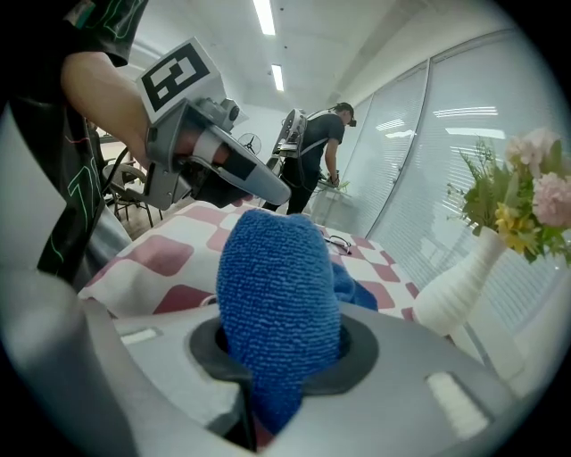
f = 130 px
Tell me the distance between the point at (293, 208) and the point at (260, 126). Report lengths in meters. 3.451 m
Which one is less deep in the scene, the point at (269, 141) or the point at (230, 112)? The point at (230, 112)
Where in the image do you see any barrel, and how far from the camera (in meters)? Not in this picture
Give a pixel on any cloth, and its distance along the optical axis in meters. (276, 295), 0.056 m
